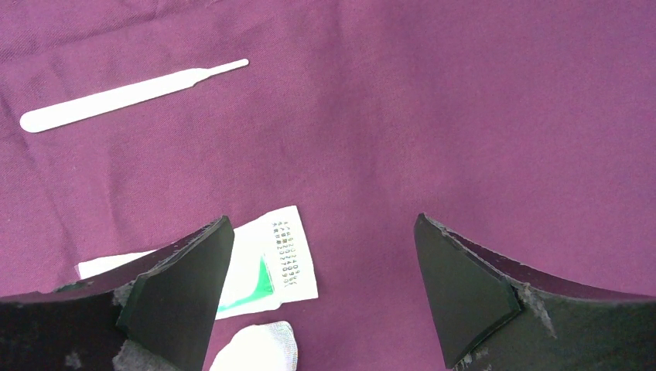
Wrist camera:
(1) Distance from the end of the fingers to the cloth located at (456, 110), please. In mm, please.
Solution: 127 mm
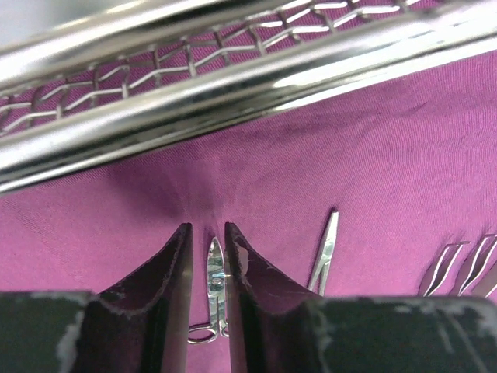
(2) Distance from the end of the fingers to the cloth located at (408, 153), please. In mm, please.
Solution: 93 mm
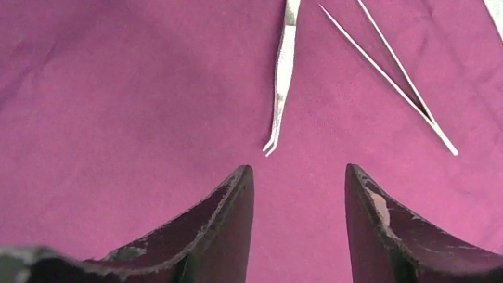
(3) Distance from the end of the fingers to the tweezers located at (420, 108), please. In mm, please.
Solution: 120 mm
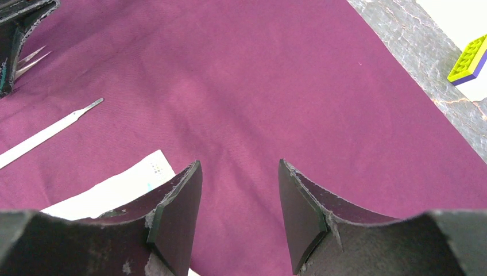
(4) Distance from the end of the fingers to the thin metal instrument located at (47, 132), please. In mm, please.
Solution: 228 mm
